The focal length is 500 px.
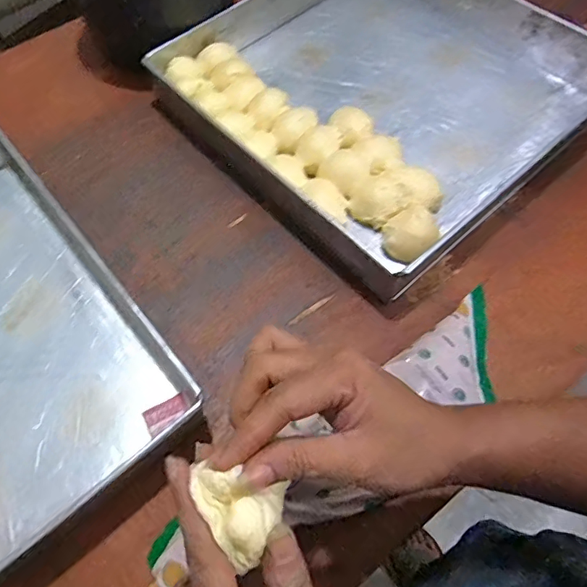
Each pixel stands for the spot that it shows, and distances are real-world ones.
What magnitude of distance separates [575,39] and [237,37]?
41.7 cm

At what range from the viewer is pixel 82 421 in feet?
1.45

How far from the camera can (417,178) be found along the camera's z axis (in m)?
0.55

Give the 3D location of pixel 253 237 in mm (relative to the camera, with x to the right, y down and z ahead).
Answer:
(-44, -60, 527)

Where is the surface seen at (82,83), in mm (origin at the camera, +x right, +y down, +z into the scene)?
(-300, -298, 670)

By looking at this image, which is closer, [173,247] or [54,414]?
[54,414]

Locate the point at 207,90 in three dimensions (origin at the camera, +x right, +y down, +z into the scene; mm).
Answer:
(-106, -250, 592)

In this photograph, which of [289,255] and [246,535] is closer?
[246,535]

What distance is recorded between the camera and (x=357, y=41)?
701 mm

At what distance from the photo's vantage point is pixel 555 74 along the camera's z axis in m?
0.65

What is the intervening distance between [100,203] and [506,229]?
1.457ft

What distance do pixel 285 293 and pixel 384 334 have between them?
4.07 inches

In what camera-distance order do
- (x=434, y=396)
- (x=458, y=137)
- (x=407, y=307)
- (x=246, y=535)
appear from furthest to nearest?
1. (x=458, y=137)
2. (x=407, y=307)
3. (x=434, y=396)
4. (x=246, y=535)

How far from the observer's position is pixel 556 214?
56.6 centimetres

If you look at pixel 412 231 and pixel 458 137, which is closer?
pixel 412 231

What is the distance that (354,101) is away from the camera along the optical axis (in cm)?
64.4

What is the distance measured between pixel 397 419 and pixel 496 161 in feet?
1.45

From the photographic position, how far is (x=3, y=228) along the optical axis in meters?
0.57

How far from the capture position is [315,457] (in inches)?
9.58

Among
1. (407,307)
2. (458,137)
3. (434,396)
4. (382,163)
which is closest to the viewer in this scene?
(434,396)

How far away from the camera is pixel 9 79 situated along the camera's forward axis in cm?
64.7

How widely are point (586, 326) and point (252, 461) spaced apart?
1.319 ft

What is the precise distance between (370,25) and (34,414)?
0.66 metres
